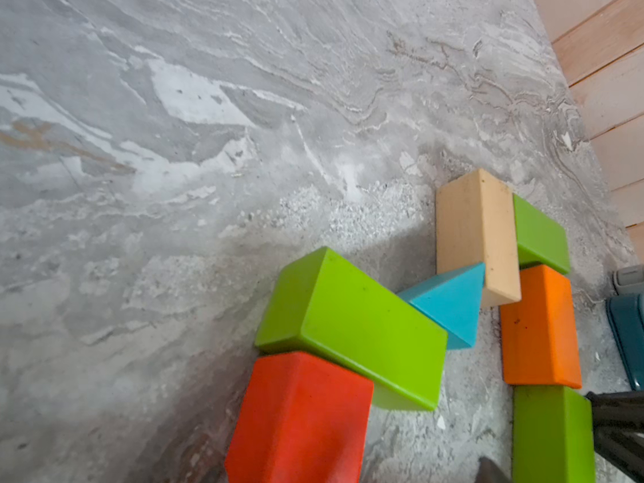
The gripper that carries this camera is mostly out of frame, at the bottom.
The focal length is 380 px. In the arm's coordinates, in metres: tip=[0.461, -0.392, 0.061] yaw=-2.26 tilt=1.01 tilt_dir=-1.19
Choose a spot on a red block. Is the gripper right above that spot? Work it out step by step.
Red block: pixel (301, 455)
Spot straight below the gripper: (335, 473)
Gap right in the picture ≈ -0.010 m
Gap up in the picture ≈ 0.005 m
Picture right, in the arm's axes = (cos(yaw), sin(yaw)) = (cos(-2.26), sin(-2.26)) = (-0.636, -0.772)
Picture up, in the arm's axes = (-sin(yaw), cos(yaw)) = (0.772, -0.636)
Move = gap right × picture right + gap up × picture up = -0.010 × (-0.636, -0.772) + 0.005 × (0.772, -0.636) = (0.010, 0.005) m
Target = tip + move = (0.461, -0.392) + (0.010, 0.005) = (0.471, -0.387) m
Length of the move = √(0.010² + 0.005²) = 0.011 m
Lined up (within 0.02 m)? 0.011 < 0.02, so yes
